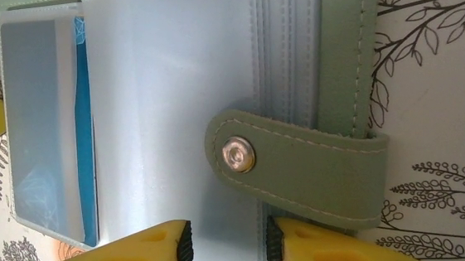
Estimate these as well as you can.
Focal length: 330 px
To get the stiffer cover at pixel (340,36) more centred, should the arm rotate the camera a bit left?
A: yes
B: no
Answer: B: no
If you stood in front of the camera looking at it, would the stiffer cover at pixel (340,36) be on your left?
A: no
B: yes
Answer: B: yes
